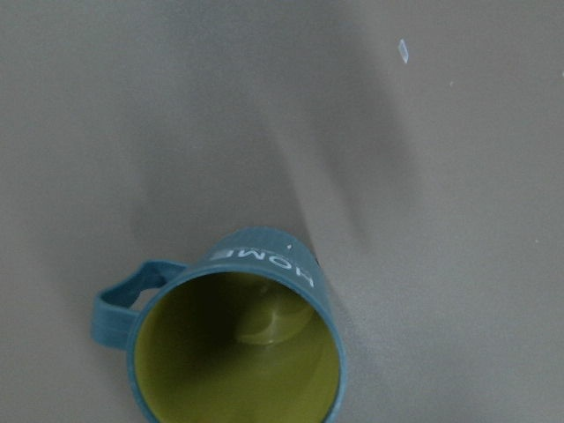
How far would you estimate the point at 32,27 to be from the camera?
0.763 ft

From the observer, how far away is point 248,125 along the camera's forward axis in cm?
23.6

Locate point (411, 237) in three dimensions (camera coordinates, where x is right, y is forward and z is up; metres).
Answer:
(0.077, 0.243, -0.016)

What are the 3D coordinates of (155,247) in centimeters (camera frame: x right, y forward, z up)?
(-7.8, 24.8, -2.3)

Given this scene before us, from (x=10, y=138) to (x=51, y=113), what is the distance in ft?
0.099

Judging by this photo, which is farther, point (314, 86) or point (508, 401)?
point (508, 401)

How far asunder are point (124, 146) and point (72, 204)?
4.8cm

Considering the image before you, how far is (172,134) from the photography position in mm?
238

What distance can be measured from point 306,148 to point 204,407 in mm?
144

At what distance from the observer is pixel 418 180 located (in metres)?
0.238

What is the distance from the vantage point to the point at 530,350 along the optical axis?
250mm

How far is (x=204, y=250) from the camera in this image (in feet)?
0.812

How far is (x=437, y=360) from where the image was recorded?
0.829 feet

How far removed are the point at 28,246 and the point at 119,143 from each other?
3.42 inches

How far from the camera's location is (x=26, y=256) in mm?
251

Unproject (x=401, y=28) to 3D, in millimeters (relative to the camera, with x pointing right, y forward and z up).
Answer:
(66, 227, 101)

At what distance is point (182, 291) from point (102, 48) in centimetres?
14.5

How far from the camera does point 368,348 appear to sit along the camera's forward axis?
9.96 inches

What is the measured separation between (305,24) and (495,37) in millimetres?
106

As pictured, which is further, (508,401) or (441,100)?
(508,401)
